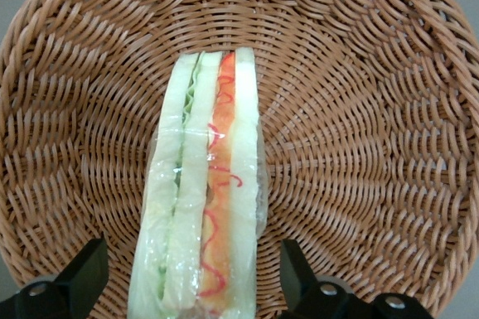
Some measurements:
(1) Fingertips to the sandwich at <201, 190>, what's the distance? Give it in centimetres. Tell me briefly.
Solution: The distance separating the sandwich at <201, 190> from the fingertips is 4.0 cm.
